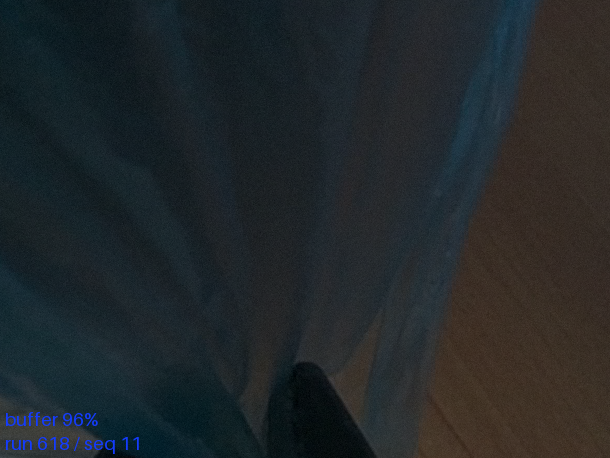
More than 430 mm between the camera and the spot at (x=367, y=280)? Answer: No
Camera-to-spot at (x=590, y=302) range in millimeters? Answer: Around 306 mm
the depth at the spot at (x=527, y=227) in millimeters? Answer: Around 314 mm
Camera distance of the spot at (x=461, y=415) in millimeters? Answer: Around 295 mm
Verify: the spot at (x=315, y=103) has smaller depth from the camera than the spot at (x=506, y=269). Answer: Yes
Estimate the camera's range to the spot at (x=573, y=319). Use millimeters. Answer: Around 305 mm
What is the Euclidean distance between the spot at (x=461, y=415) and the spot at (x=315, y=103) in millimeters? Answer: Around 120 mm
